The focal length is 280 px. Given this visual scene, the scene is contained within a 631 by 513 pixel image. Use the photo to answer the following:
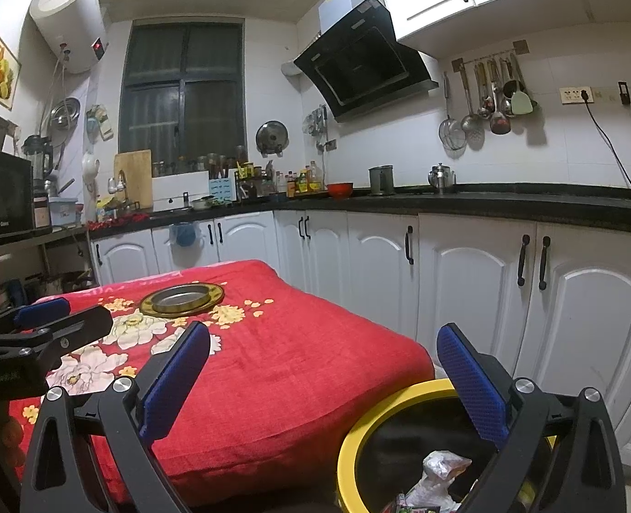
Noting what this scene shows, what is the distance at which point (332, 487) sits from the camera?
0.836 ft

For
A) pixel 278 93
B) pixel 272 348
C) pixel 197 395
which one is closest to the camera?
pixel 197 395

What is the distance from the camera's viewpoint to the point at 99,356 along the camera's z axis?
325 mm

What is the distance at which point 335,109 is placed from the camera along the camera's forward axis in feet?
5.92

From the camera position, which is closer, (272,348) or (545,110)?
(272,348)

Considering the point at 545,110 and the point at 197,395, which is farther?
the point at 545,110

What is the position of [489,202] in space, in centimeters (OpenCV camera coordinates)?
(43.0, -13.1, 58.9)

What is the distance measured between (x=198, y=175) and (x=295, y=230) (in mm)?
1081

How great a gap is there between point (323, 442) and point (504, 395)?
0.803 ft

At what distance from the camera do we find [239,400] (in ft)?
0.88

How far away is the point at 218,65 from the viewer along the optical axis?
2.06 m

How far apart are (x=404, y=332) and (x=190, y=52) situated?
281.7 centimetres

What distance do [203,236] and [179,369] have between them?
1708 mm

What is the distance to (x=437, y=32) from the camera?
83.7 cm

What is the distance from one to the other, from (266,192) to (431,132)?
141.5 cm

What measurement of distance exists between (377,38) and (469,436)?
162.2 centimetres

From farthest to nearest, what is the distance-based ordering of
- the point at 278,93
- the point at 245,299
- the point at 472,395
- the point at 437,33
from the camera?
the point at 278,93, the point at 437,33, the point at 245,299, the point at 472,395

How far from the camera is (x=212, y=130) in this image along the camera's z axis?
2.15 metres

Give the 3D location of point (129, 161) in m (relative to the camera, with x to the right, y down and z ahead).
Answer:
(-1.456, -0.720, 1.743)

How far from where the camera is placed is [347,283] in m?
1.26

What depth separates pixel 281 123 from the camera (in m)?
2.29

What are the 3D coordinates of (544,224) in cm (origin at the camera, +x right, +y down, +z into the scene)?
(51.7, -6.9, 47.6)

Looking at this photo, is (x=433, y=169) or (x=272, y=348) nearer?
(x=272, y=348)
